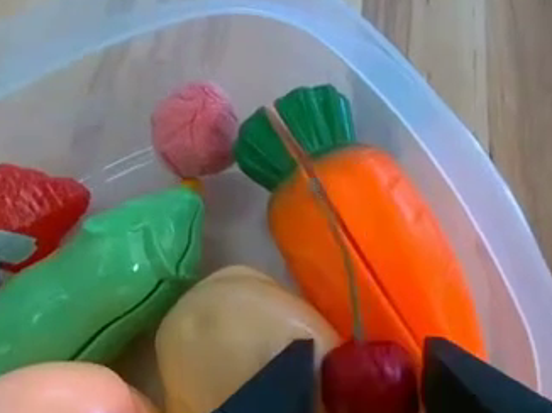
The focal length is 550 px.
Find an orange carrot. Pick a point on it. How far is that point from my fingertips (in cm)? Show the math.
Where the fingertips would meet: pixel (376, 362), depth ≈ 10.9 cm
Orange carrot: pixel (417, 307), depth ≈ 11.6 cm
Ahead = object depth − fingertip depth = 11.6 − 10.9 = 0.7 cm
Right of the fingertips ≈ 0.9 cm
Down from the fingertips ≈ -1.0 cm
Total distance = √(ahead² + right² + down²) = √(0.7² + 0.9² + (-1.0)²) = 1.5 cm
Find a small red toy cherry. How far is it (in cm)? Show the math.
Location: (368, 369)
Opposite edges: (322, 400), (419, 400)
Size in pixels = 419 − 322 = 97 px
True size ≈ 1.8 cm
Depth = focal length × true size ÷ size in pixels = 550 × 1.8 ÷ 97 = 10.2 cm
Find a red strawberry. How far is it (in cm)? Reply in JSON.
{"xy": [29, 203], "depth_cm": 14.4}
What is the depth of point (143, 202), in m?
0.139
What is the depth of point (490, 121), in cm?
17.6
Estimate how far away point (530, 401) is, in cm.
7.7
